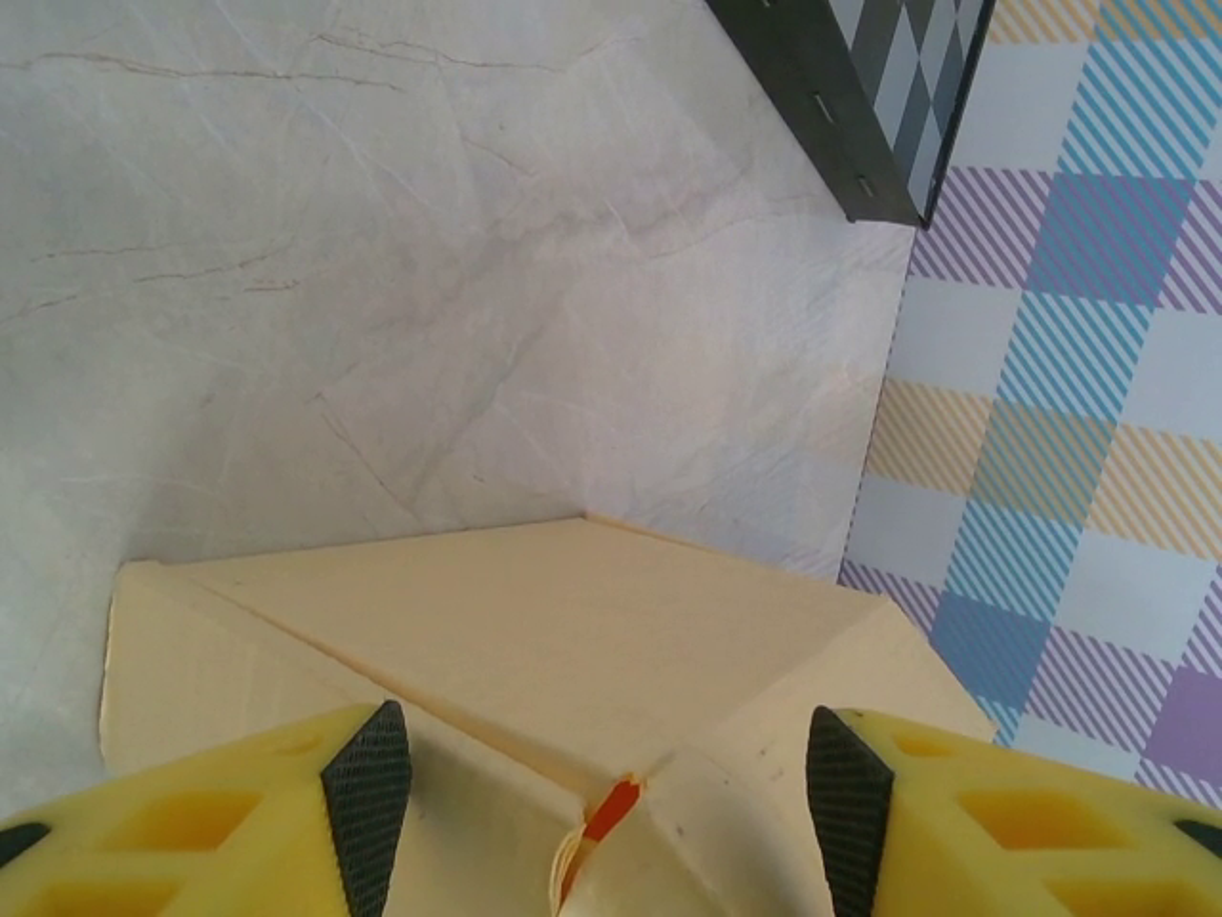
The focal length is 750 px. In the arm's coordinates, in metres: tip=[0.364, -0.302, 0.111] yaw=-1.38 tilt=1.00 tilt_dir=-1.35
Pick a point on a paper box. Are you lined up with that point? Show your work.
Paper box: at (569, 658)
Going straight down, the gripper lands at: (587, 735)
Error right in the image ≈ 0.025 m, ignoring height (the point only appears left of the landing spot because of the viewpoint)
Error up in the image ≈ -0.014 m, ignoring height (the point only appears above the landing spot because of the viewpoint)
Image right, in the arm's axes = (cos(yaw), sin(yaw)) = (cos(-1.38), sin(-1.38)) = (0.190, -0.982)
Image up, in the arm's axes = (-sin(yaw), cos(yaw)) = (0.982, 0.190)
Move = error right * image right + error up * image up = 0.025 * (0.190, -0.982) + (-0.014) * (0.982, 0.190) = (-0.009, -0.027) m
Goal = tip + move = (0.364, -0.302) + (-0.009, -0.027) = (0.355, -0.329) m
Length of the move = sqrt((-0.009)^2 + (-0.027)^2) = 0.028 m
Lined up (within 0.02 m)? 0.028 >= 0.02, so no
